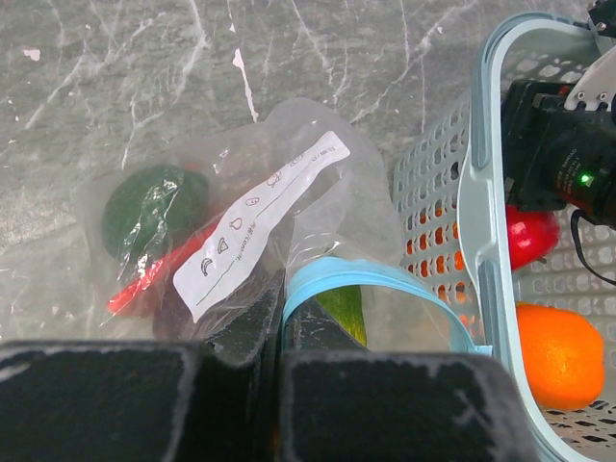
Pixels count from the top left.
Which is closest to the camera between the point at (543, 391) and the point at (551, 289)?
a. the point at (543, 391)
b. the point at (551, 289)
a.
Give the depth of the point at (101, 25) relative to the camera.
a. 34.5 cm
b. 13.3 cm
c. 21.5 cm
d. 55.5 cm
a.
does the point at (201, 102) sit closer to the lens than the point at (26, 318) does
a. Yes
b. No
b.
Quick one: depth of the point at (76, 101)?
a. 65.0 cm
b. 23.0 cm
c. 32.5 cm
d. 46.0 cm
c.
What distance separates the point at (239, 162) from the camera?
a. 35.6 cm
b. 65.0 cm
a.
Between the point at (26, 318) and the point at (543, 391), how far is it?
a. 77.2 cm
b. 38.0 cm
b.
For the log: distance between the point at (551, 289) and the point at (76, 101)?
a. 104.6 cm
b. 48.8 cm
b.
